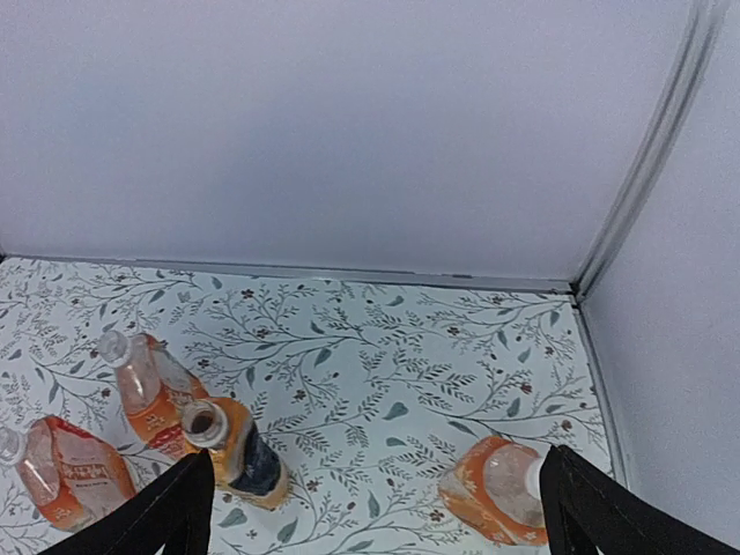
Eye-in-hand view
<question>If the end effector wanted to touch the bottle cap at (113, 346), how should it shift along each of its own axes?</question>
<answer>left: 211 mm, down: 80 mm, forward: 159 mm</answer>
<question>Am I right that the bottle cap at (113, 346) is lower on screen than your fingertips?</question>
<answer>no</answer>
